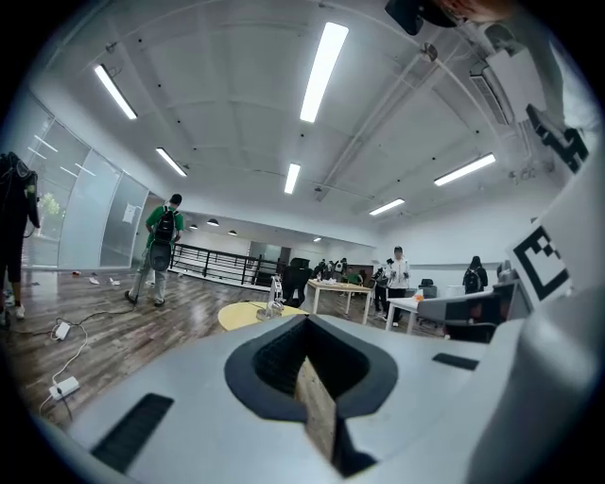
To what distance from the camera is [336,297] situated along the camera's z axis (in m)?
5.06

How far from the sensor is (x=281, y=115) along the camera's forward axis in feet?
7.25

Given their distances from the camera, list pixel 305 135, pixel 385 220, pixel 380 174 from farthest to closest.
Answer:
pixel 385 220
pixel 380 174
pixel 305 135

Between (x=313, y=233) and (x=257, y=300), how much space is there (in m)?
2.77

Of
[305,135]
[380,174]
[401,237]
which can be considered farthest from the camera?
[401,237]

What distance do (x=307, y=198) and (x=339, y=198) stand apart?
3.675 feet

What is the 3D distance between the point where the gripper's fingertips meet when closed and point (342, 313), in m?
3.65

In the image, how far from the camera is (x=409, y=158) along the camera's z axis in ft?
7.67

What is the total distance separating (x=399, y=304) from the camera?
1.48 meters

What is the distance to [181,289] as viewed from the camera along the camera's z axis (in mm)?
2556

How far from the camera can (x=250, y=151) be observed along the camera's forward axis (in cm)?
327.2

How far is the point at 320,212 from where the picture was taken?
5.00 metres

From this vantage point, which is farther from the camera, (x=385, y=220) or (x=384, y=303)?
(x=385, y=220)

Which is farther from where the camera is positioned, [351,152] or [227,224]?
[227,224]

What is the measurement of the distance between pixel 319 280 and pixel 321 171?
2.88 m

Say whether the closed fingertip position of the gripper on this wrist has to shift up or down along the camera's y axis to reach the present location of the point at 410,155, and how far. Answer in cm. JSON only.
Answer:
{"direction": "up", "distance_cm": 187.3}

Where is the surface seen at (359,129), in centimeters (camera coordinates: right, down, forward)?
(99.8, -213.2, 213.3)

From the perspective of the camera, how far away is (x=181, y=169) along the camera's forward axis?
282.6cm

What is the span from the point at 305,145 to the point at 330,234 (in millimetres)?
2997

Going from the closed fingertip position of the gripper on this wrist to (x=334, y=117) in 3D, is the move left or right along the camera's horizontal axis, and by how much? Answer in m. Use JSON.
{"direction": "right", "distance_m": 0.498}

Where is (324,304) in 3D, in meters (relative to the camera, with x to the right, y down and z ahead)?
(0.544, 1.746, 3.885)

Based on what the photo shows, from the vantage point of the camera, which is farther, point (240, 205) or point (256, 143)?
point (240, 205)

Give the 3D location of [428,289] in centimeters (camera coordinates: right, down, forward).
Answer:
(318.6, 118.9, 293.9)

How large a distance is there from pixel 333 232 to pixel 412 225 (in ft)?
8.79

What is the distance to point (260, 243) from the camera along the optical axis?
560.8cm

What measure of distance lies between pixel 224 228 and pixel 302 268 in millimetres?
4464

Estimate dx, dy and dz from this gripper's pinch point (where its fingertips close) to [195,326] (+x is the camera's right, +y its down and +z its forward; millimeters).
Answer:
(-1462, 1037, 1339)
